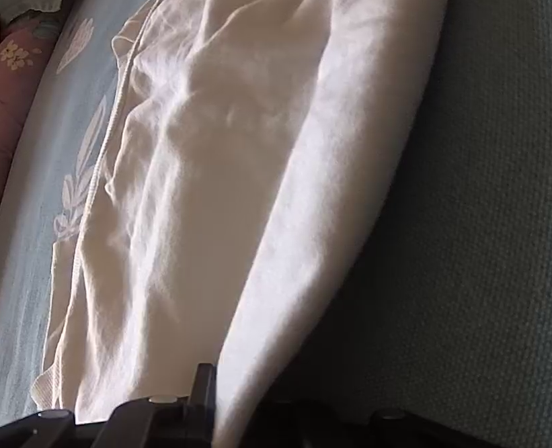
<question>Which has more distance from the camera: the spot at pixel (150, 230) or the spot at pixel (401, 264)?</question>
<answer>The farther one is the spot at pixel (150, 230).</answer>
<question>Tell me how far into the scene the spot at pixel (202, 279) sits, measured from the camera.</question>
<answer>About 158 mm.</answer>
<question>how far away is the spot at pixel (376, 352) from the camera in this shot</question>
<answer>I'd say 116 mm.</answer>
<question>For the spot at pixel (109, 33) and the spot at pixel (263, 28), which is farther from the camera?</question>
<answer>Probably the spot at pixel (109, 33).</answer>
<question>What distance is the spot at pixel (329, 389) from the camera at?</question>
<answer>That's 124 mm.</answer>
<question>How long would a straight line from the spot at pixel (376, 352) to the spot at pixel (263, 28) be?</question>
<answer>I get 118 mm.</answer>
